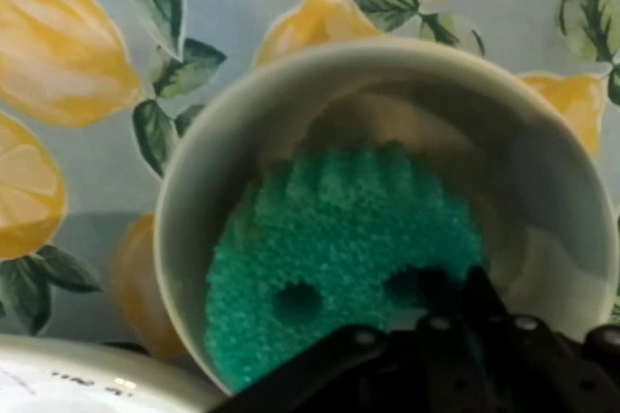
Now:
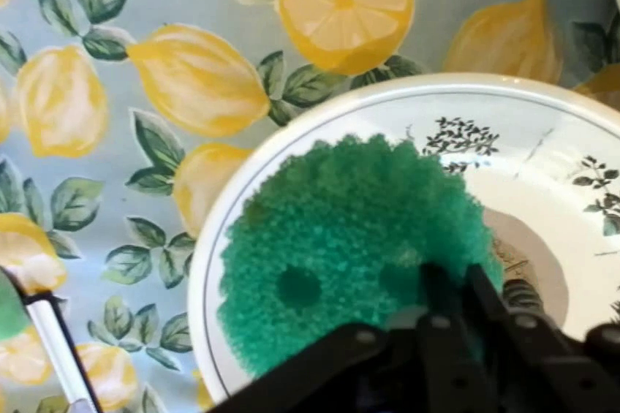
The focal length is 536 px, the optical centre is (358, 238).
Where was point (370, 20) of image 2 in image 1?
[10, 198]
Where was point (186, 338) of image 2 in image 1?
out of view
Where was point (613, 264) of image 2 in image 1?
out of view
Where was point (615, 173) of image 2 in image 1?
out of view
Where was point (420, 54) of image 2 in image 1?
[79, 247]
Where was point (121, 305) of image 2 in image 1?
out of view
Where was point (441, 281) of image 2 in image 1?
on the gripper
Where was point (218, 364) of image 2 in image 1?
out of view
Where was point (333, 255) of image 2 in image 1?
moved
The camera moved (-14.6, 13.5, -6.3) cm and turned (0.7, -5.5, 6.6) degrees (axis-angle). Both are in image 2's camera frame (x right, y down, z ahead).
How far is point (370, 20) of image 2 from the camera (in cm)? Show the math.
Match in image 1: (10, 198)
Lens distortion: small
With the camera's turn undone = (10, 198) rotated by (-0.7, 5.5, -6.6) degrees = (77, 242)
Disparity in x = 77 − 370 = -293 px
Pixels from centre = 77 − 358 = -281 px
Depth = (focal length × move right − pixels from centre × move ahead) / disparity = (536 × (-14.6) − (-281) × (-6.3)) / (-293) = (-7825.6 − 1770.3) / (-293) = -9595.9 / (-293) = 32.8 cm
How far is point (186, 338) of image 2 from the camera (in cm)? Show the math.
Match in image 1: out of view, so can't triangulate
Depth by eye ≈ 44.2 cm
